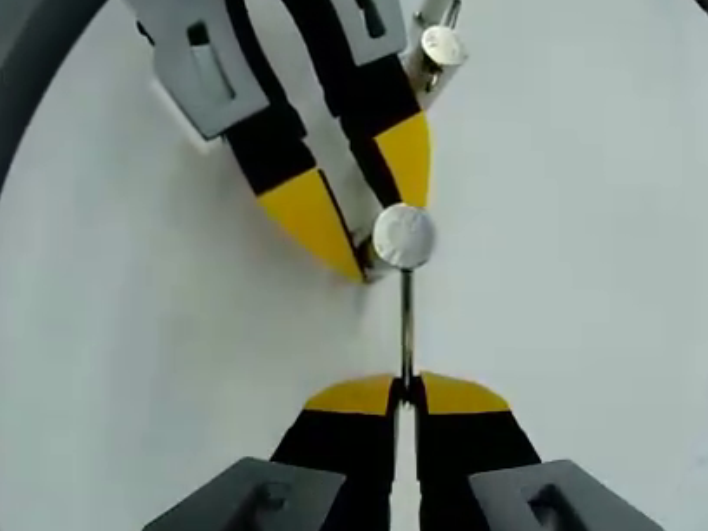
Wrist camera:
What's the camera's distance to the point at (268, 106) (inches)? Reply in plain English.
About 3.8in from the camera.
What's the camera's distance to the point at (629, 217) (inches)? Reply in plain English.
About 7.8in from the camera.
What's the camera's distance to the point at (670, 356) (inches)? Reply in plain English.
About 7.9in from the camera.
